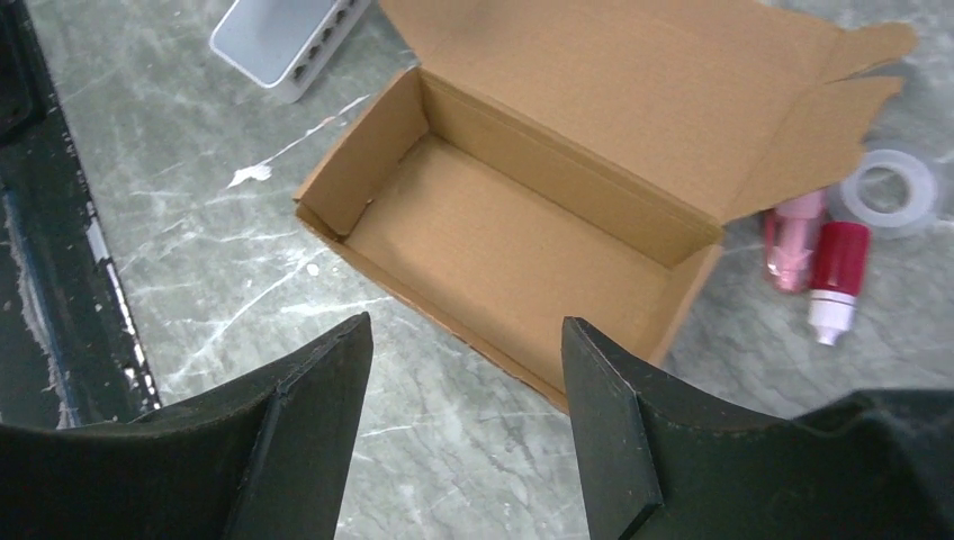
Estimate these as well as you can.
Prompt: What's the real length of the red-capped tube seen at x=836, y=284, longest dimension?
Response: 60 mm

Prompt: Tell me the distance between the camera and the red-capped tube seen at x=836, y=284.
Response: 229 mm

